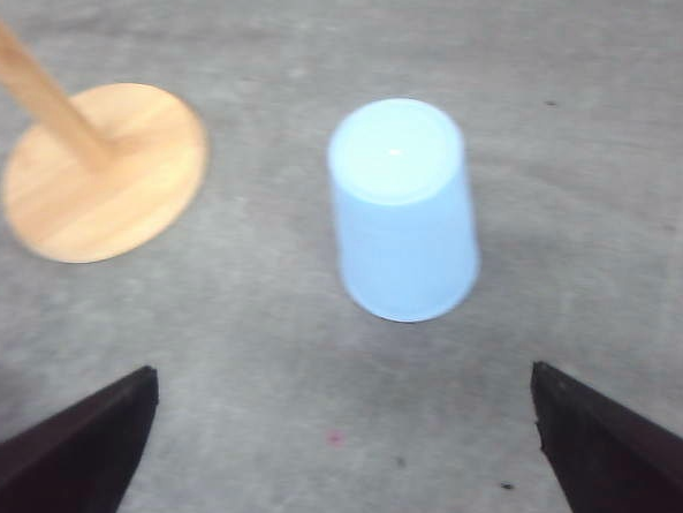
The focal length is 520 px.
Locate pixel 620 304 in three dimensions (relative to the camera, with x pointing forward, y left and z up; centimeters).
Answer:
(29.0, -15.5, -2.7)

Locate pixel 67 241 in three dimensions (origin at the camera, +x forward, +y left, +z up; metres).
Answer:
(0.352, 0.183, 0.010)

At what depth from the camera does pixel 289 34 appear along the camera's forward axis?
424 mm

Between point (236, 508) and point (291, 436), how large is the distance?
4.5 centimetres

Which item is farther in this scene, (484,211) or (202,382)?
(484,211)

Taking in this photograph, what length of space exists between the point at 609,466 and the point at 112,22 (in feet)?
1.67

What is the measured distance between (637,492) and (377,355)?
218 mm

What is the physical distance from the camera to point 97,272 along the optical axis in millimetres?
348

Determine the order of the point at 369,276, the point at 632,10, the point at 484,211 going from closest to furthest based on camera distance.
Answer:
the point at 369,276
the point at 484,211
the point at 632,10

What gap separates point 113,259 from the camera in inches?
13.80

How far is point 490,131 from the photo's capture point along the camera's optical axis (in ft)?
1.16

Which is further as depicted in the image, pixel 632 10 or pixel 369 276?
pixel 632 10

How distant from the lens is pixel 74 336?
330mm

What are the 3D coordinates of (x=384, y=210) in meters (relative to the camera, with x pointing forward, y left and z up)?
(0.217, -0.018, 0.019)

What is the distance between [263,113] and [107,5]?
0.687 feet

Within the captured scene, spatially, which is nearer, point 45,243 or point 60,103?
point 60,103

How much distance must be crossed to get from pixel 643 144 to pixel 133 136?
0.35 meters

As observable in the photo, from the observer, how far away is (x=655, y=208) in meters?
0.31

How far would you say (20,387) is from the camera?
320 millimetres

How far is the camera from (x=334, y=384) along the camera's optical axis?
0.29 m

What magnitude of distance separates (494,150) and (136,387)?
296 millimetres

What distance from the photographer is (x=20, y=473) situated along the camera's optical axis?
77mm

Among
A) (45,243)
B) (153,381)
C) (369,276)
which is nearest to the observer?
(153,381)
